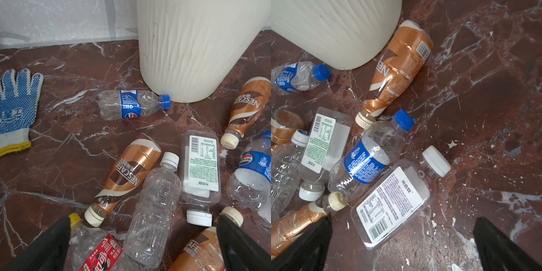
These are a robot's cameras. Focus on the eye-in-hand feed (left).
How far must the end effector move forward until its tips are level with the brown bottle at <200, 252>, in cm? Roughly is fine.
About 7 centimetres
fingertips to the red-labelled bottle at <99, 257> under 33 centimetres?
Yep
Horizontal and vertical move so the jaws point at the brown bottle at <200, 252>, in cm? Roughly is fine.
Right: 8 centimetres; down: 15 centimetres
